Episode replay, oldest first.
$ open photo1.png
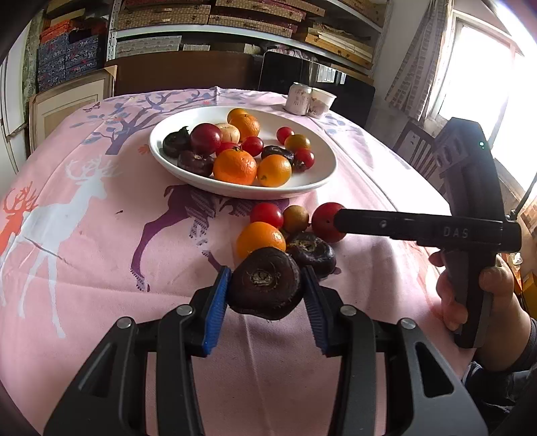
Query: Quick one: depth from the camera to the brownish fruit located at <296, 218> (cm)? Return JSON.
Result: {"value_cm": 18.6}
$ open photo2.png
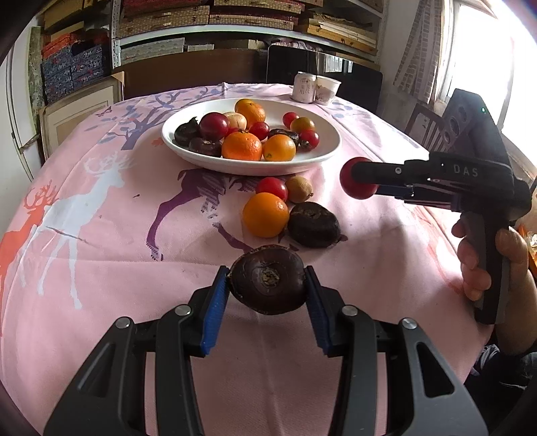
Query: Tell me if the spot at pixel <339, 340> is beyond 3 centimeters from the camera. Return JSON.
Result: {"value": true}
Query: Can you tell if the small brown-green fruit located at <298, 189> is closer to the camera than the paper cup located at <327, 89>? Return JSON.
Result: {"value": true}
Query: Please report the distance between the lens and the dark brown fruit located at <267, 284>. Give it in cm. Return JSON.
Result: {"value_cm": 10.2}
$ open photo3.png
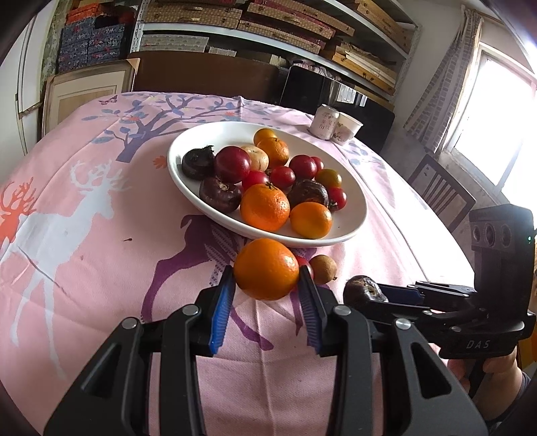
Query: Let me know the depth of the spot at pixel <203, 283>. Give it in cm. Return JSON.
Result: {"value_cm": 14.8}
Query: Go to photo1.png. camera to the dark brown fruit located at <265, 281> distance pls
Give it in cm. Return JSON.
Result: {"value_cm": 10.3}
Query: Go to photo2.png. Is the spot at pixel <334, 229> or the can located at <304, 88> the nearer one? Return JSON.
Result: {"value": "spot at pixel <334, 229>"}
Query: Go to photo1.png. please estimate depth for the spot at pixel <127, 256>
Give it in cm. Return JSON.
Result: {"value_cm": 14.0}
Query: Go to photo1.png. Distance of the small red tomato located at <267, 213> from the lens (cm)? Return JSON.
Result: {"value_cm": 17.7}
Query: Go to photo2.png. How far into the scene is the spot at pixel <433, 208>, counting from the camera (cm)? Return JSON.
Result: {"value_cm": 23.0}
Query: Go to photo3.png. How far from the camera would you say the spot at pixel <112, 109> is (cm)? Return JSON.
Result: {"value_cm": 33.3}
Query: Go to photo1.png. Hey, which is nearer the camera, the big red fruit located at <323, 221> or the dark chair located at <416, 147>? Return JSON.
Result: {"value": "big red fruit"}
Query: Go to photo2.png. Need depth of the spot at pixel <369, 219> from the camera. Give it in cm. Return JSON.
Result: {"value_cm": 20.2}
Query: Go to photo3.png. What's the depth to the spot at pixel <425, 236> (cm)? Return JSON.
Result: {"value_cm": 30.9}
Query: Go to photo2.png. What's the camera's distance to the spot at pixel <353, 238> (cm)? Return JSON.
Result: {"value_cm": 18.1}
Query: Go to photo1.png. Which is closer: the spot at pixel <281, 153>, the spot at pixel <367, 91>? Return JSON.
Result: {"value": "spot at pixel <281, 153>"}
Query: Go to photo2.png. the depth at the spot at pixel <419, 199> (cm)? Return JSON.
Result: {"value_cm": 17.6}
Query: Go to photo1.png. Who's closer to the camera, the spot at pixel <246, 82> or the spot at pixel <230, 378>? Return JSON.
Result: {"value": "spot at pixel <230, 378>"}
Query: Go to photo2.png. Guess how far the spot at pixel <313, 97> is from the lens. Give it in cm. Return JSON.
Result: {"value_cm": 51.3}
